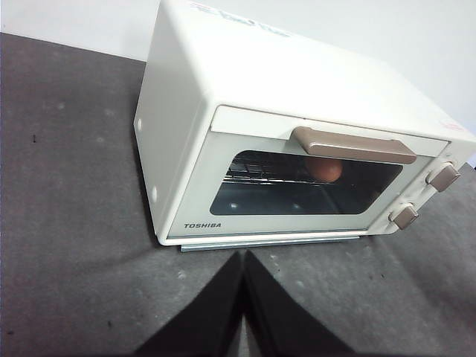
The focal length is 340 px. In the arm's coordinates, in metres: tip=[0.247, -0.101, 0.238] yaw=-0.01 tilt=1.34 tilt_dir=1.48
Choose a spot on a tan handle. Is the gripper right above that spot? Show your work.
Tan handle: pixel (317, 143)
Where the gripper would land: below the image
Error right in the image ≈ 0.069 m
Error up in the image ≈ 0.158 m
Image right, in the arm's axes = (cos(yaw), sin(yaw)) = (cos(-0.01), sin(-0.01)) = (1.000, -0.010)
Image up, in the arm's axes = (-sin(yaw), cos(yaw)) = (0.010, 1.000)
Move = error right × image right + error up × image up = 0.069 × (1.000, -0.010) + 0.158 × (0.010, 1.000) = (0.071, 0.157) m
New position = tip + move = (0.247, -0.101) + (0.071, 0.157) = (0.318, 0.056) m
Distance to move = √(0.071² + 0.157²) = 0.172 m
Lined up (within 0.02 m)? 0.172 ≥ 0.02, so no
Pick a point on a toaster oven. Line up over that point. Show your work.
Toaster oven: pixel (280, 137)
Where the gripper would land: below the image
Error right in the image ≈ 0.042 m
Error up in the image ≈ 0.171 m
Image right, in the arm's axes = (cos(yaw), sin(yaw)) = (cos(-0.01), sin(-0.01)) = (1.000, -0.010)
Image up, in the arm's axes = (-sin(yaw), cos(yaw)) = (0.010, 1.000)
Move = error right × image right + error up × image up = 0.042 × (1.000, -0.010) + 0.171 × (0.010, 1.000) = (0.044, 0.171) m
New position = tip + move = (0.247, -0.101) + (0.044, 0.171) = (0.291, 0.070) m
Distance to move = √(0.044² + 0.171²) = 0.177 m
Lined up before the move (within 0.02 m)? 0.177 ≥ 0.02, so no
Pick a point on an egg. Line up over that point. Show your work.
Egg: pixel (326, 170)
Where the gripper would land: below the image
Error right in the image ≈ 0.138 m
Error up in the image ≈ 0.260 m
Image right, in the arm's axes = (cos(yaw), sin(yaw)) = (cos(-0.01), sin(-0.01)) = (1.000, -0.010)
Image up, in the arm's axes = (-sin(yaw), cos(yaw)) = (0.010, 1.000)
Move = error right × image right + error up × image up = 0.138 × (1.000, -0.010) + 0.260 × (0.010, 1.000) = (0.141, 0.259) m
New position = tip + move = (0.247, -0.101) + (0.141, 0.259) = (0.388, 0.158) m
Distance to move = √(0.141² + 0.259²) = 0.295 m
Lined up before the move (within 0.02 m)? 0.295 ≥ 0.02, so no
